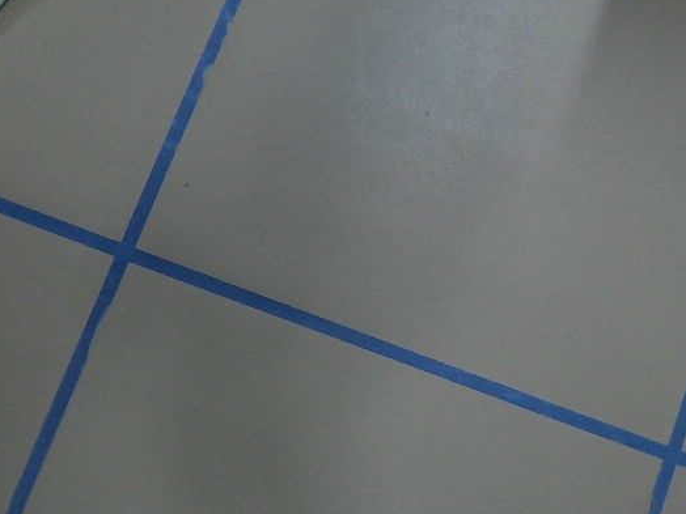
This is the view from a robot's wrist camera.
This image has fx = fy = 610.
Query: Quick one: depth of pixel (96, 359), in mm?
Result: Pixel (96, 359) sits about 405 mm away.
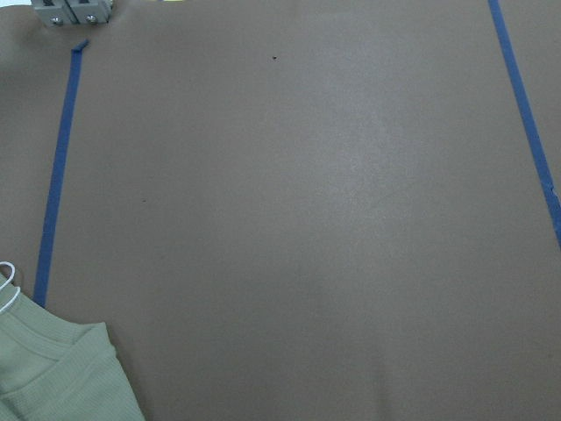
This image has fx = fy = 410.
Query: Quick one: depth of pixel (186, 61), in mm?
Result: Pixel (186, 61) sits about 377 mm away.
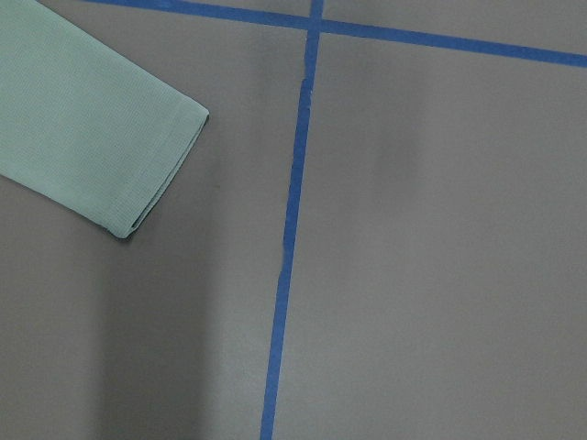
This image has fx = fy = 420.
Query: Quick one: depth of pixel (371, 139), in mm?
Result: Pixel (371, 139) sits about 348 mm away.
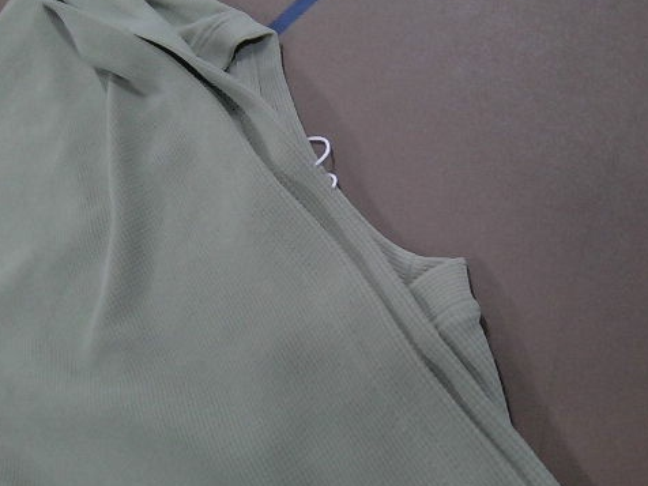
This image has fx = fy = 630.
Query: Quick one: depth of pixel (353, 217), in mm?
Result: Pixel (353, 217) sits about 267 mm away.
